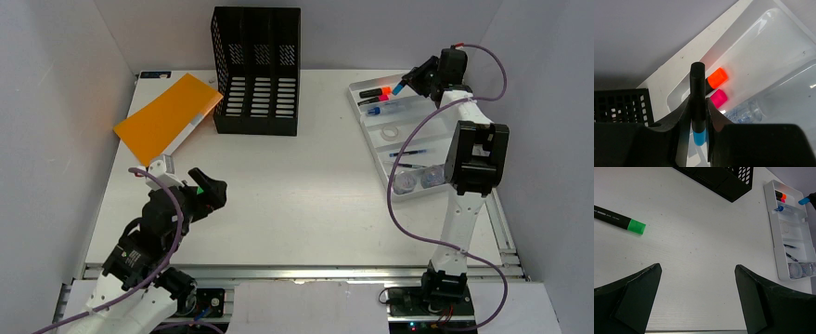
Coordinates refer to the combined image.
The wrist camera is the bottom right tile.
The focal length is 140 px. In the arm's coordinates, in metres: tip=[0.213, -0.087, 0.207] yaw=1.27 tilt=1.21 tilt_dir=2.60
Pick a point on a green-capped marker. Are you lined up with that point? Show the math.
Green-capped marker: at (619, 221)
Where the gripper would land if lowered vertically: (655, 277)
Offset right in the picture: about -0.085 m
Offset up in the picture: about 0.110 m
Picture right, in the arm's axes = (cos(yaw), sin(yaw)) = (cos(1.27), sin(1.27)) = (0.296, 0.955)
Picture up, in the arm's axes = (-sin(yaw), cos(yaw)) = (-0.955, 0.296)
Move = offset right * picture right + offset up * picture up = -0.085 * (0.296, 0.955) + 0.110 * (-0.955, 0.296) = (-0.130, -0.049) m
New position = tip + move = (0.213, -0.087) + (-0.130, -0.049) = (0.083, -0.136) m
Distance to move = sqrt((-0.130)^2 + (-0.049)^2) = 0.139 m
Lined up (within 0.02 m)? 0.139 >= 0.02, so no
